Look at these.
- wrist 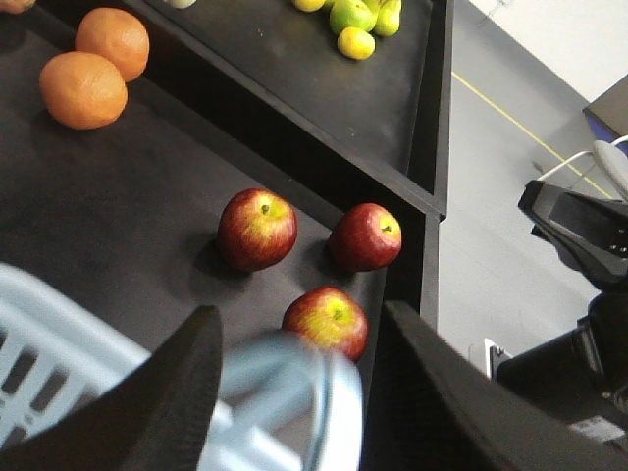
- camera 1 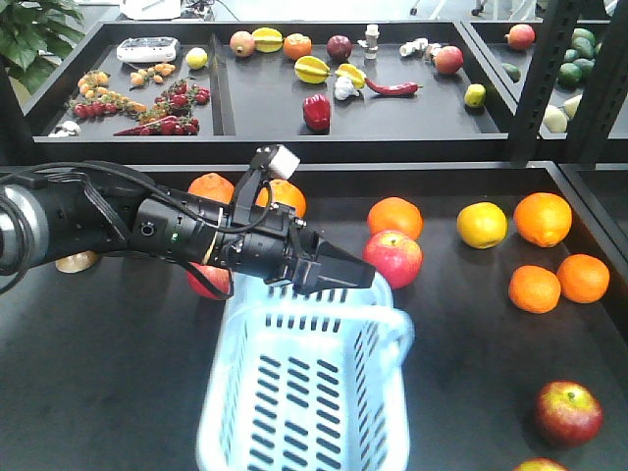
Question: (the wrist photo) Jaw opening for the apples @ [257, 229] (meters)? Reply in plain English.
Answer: The apples @ [257, 229] is roughly 0.073 m across.

